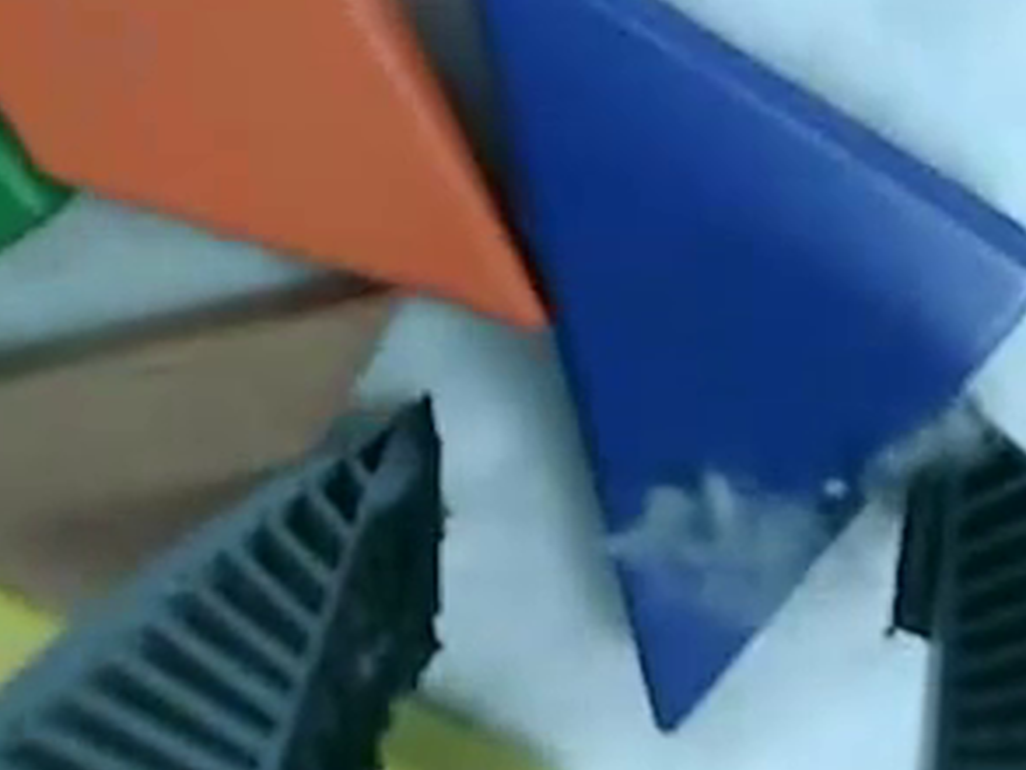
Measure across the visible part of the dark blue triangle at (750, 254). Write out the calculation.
Physical size ~ 2.8 cm
Edge pixels: (551, 312), (972, 191)
Size in the image = sqrt((972 - 551)**2 + (312 - 191)**2) = 438 px
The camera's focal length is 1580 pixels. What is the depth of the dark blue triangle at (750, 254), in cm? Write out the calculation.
Distance from the camera = focal length * physical size / size in the image = 1580 * 2.8 / 438 = 10.1 cm
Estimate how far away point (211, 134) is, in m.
0.097
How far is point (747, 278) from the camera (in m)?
0.102
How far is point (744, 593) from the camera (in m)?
0.112
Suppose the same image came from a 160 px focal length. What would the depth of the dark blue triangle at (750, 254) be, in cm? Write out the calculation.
Distance from the camera = focal length * physical size / size in the image = 160 * 2.8 / 438 = 1.0 cm
